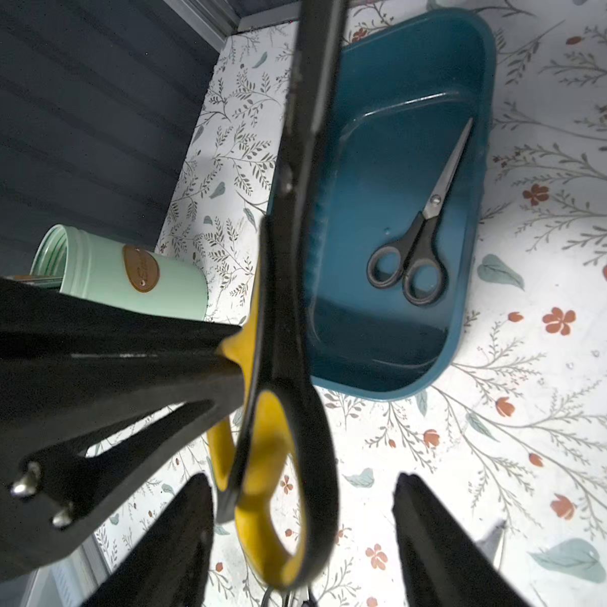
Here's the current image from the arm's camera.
**Is the pale green cup to your left, gripper-wise?**
yep

**What is the depth gap between the gripper fingertips and the pale green cup, along the approach direction only?**
Around 251mm to go.

**left or right of the jaws: the scissors near [412, 249]**
The answer is right.

**How much further along its pointing direction must the tool tip go to reach the level of the scissors near [412, 249]?**
196mm forward.

